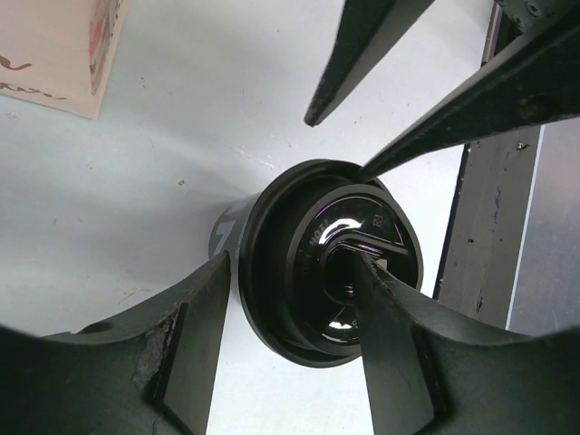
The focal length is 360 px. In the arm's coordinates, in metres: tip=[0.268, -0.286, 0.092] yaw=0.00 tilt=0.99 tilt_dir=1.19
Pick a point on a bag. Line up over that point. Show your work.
Bag: at (57, 44)
Going straight down, the gripper lands at: (288, 262)
Offset right in the picture ≈ -0.082 m
Offset up in the picture ≈ 0.072 m
Picture right, in the arm's axes = (cos(yaw), sin(yaw)) = (cos(0.00), sin(0.00)) = (1.000, 0.000)
Picture up, in the arm's axes = (-sin(yaw), cos(yaw)) = (0.000, 1.000)
Move = offset right · picture right + offset up · picture up = -0.082 · (1.000, 0.000) + 0.072 · (0.000, 1.000) = (-0.082, 0.072) m
Goal = tip + move = (0.268, -0.286) + (-0.082, 0.072) = (0.186, -0.214) m
Distance to move = √((-0.082)² + 0.072²) = 0.109 m
Lined up before the move (within 0.02 m)? 0.109 ≥ 0.02, so no
